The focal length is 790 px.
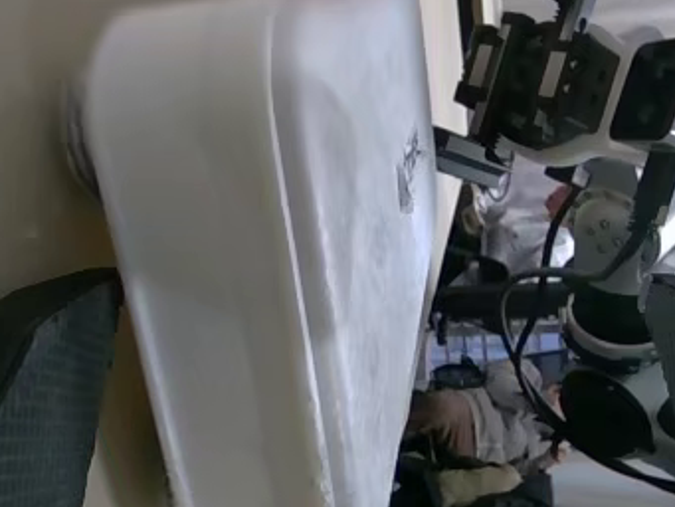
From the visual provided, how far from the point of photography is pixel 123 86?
80mm

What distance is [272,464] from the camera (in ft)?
0.321

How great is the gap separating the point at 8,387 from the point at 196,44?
0.127ft

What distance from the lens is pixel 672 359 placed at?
0.316 feet

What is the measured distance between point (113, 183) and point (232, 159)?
13 millimetres

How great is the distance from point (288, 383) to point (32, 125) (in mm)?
44

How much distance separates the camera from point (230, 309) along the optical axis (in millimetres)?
88

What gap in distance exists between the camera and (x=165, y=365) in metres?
0.092

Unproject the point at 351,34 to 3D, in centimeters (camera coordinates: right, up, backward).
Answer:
(0.2, 2.8, -10.0)

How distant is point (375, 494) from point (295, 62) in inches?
2.48

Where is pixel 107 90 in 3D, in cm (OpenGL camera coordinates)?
(-2.4, 1.7, -8.0)

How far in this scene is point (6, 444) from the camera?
0.216 feet

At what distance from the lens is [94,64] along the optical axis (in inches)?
3.22

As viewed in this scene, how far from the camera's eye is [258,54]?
7.8 centimetres

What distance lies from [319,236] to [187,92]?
0.067 feet

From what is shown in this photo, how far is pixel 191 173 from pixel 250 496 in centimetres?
4.4

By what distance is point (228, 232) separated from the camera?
84 mm

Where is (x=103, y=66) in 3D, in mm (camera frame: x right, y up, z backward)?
(-25, 20, -81)
